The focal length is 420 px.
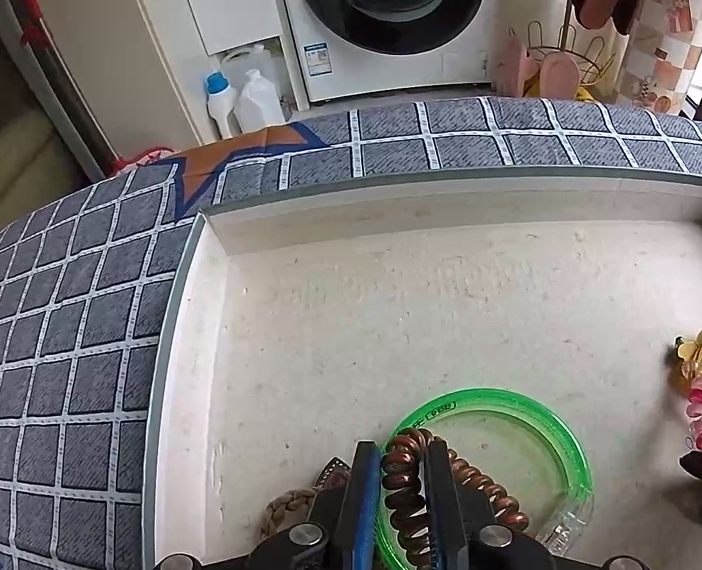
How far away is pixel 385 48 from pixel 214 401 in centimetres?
110.3

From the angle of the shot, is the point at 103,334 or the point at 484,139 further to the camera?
the point at 484,139

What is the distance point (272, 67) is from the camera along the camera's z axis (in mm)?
1156

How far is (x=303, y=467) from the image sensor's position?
146mm

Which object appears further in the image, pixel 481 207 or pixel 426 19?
pixel 426 19

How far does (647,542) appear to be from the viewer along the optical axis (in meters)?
0.10

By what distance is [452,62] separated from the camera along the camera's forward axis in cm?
114.1

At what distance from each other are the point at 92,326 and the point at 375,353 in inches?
6.63

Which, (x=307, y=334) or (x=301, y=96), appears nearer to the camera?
(x=307, y=334)

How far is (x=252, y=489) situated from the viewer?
145 mm

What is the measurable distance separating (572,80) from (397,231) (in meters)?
1.05

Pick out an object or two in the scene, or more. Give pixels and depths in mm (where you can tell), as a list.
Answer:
- brown spiral hair tie (407, 494)
- braided brown band (291, 508)
- beige tray (468, 290): 177 mm
- slipper rack (577, 18): 760 mm
- green bangle (509, 406)

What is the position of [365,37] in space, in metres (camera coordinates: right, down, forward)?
(0.018, -0.686, 1.014)

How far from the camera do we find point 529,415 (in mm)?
137

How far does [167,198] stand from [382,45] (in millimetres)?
979

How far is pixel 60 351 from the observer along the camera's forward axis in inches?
8.21

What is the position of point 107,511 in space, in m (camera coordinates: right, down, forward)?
(-0.117, 0.098, 0.150)

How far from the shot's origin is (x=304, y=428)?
0.509 feet
